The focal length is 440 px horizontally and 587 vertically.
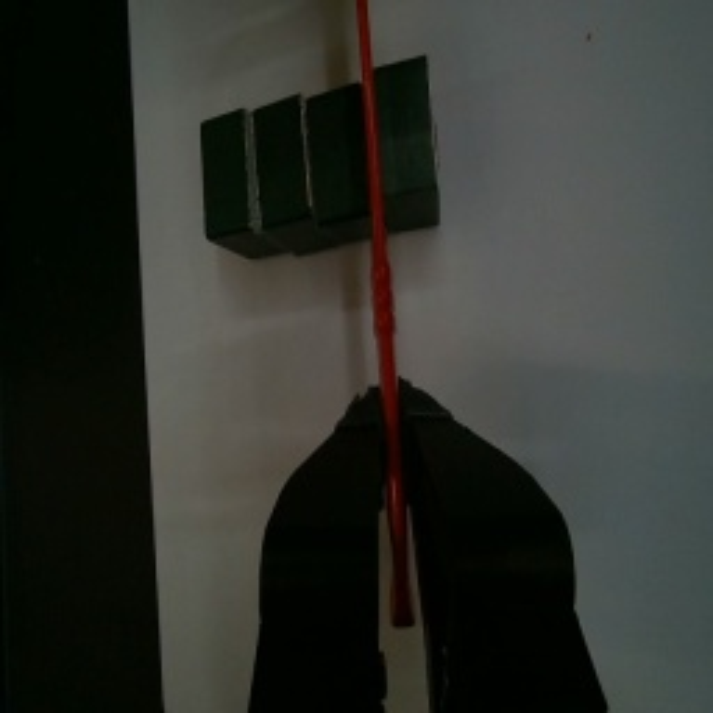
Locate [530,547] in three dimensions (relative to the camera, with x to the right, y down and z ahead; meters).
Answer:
(0.029, 0.023, 0.072)

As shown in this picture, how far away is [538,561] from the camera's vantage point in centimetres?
7.1

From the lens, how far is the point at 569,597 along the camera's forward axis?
72 millimetres

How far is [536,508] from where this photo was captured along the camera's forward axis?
7.7 centimetres

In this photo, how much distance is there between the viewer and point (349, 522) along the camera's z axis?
0.077 meters

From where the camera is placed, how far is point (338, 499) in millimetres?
83

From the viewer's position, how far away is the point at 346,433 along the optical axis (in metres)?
0.108

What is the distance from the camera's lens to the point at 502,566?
7.1 cm

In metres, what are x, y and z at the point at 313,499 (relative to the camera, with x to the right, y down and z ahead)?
(-0.008, 0.020, 0.083)

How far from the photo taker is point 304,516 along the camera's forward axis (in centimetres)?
7.8

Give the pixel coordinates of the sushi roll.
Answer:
[279,168]
